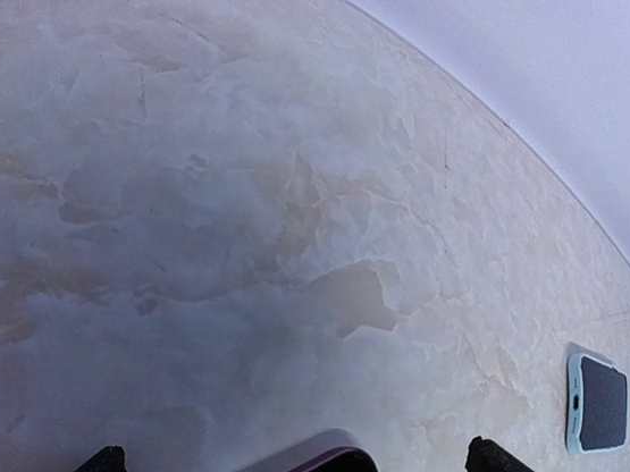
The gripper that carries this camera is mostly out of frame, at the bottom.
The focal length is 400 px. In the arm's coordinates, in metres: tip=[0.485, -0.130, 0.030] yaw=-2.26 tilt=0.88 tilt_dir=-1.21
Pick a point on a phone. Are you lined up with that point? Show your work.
Phone: pixel (597, 386)
Spot straight below the gripper: (250, 455)
Error right in the image ≈ 0.282 m
Error up in the image ≈ -0.001 m
Image right, in the arm's axes = (cos(yaw), sin(yaw)) = (cos(-2.26), sin(-2.26)) = (-0.636, -0.772)
Image up, in the arm's axes = (-sin(yaw), cos(yaw)) = (0.772, -0.636)
Move = error right · image right + error up · image up = 0.282 · (-0.636, -0.772) + (-0.001) · (0.772, -0.636) = (-0.180, -0.217) m
New position = tip + move = (0.485, -0.130) + (-0.180, -0.217) = (0.305, -0.347) m
Length of the move = √((-0.180)² + (-0.217)²) = 0.282 m
Lined up (within 0.02 m)? 0.282 ≥ 0.02, so no
